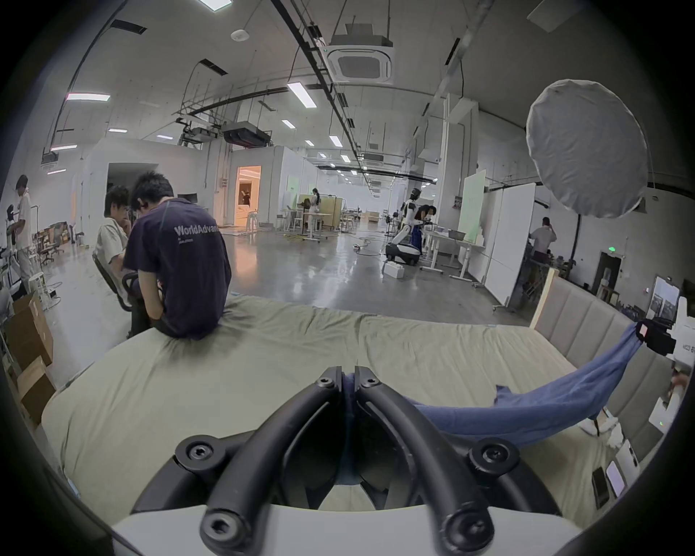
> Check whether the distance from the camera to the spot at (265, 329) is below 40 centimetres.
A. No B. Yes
A. No
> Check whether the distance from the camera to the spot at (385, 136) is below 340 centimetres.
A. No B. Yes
A. No
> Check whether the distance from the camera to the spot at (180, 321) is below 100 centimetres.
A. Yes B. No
A. Yes
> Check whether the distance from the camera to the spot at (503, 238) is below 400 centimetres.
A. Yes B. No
A. Yes
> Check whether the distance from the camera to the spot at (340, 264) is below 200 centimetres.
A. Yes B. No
B. No
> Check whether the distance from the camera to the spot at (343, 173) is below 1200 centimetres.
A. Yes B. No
A. Yes
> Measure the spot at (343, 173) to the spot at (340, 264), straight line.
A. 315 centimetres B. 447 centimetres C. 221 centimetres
B. 447 centimetres
